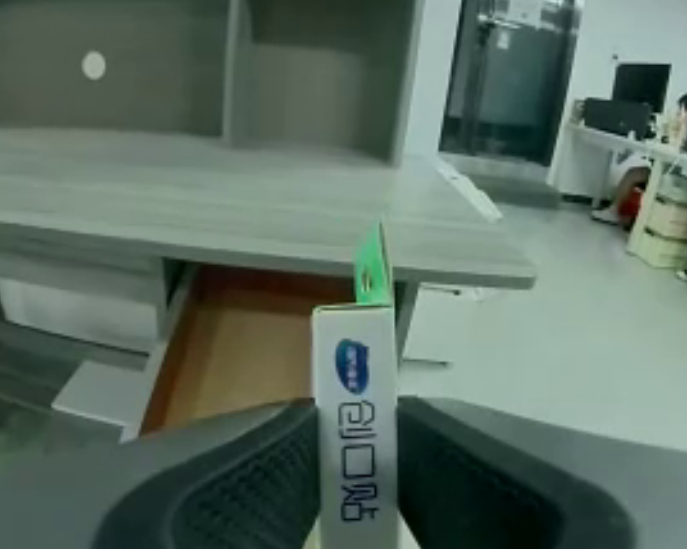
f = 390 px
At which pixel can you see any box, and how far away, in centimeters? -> (357, 470), 11 centimetres
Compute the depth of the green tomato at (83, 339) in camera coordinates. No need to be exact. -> The camera can't see the green tomato from here.
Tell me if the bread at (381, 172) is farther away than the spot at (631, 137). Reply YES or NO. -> I can't tell, because I don't see any bread.
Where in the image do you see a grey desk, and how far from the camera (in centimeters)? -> (124, 191), 31 centimetres
